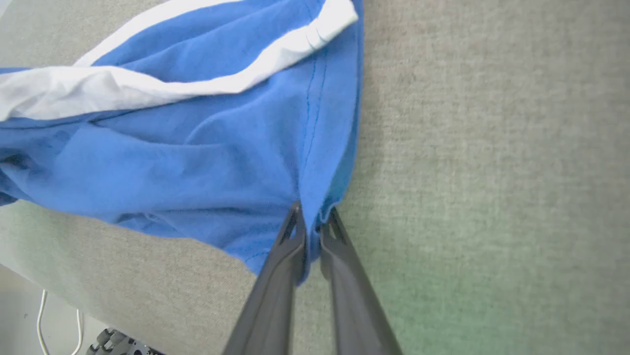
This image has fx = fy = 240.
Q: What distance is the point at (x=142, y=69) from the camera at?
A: roughly 147 mm
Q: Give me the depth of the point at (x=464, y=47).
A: roughly 99 mm
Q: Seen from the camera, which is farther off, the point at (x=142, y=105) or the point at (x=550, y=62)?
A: the point at (x=142, y=105)
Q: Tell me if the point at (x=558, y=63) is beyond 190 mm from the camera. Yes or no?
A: no
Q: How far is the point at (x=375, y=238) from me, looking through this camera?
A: roughly 107 mm
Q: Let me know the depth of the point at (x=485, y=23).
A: roughly 97 mm
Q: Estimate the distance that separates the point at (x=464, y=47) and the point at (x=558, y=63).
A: roughly 34 mm
